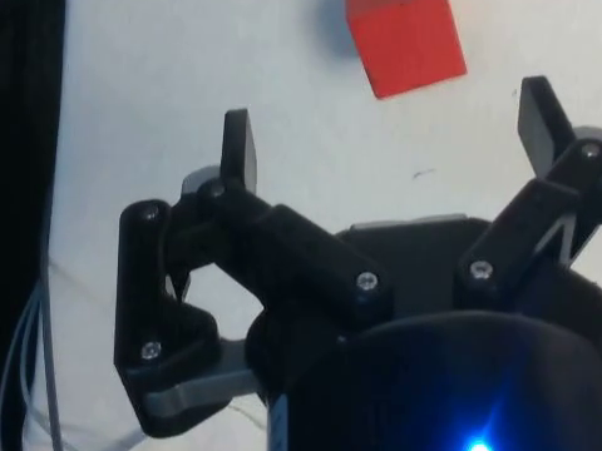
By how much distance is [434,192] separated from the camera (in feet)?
1.62

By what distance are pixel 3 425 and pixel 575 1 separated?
0.75 meters

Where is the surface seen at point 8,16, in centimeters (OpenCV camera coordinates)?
(-42.2, -30.1, 110.1)

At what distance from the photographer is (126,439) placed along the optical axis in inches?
26.70

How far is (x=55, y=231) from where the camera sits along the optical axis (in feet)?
1.74

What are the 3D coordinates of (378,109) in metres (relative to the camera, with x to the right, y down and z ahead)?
(0.046, -0.070, 0.458)

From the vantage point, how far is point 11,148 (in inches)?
48.38

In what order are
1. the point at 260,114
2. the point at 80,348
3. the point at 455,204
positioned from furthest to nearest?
the point at 80,348 → the point at 455,204 → the point at 260,114

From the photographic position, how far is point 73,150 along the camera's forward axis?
48.7 cm

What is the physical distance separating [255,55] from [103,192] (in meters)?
0.15

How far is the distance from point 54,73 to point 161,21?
797 mm

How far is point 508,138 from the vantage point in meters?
0.47

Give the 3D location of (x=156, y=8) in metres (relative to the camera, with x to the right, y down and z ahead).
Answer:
(-0.080, -0.121, 0.422)

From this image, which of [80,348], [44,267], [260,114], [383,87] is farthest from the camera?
[80,348]

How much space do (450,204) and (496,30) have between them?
12.3 cm

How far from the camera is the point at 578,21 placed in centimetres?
41.7

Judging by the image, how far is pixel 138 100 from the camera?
1.512ft

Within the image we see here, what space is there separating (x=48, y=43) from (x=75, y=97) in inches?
28.91

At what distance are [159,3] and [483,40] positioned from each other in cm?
18.1

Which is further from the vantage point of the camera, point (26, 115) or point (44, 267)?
point (26, 115)

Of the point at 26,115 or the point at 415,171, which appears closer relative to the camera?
the point at 415,171

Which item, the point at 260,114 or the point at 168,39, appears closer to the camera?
the point at 168,39

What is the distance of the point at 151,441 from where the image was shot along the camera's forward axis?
2.204ft
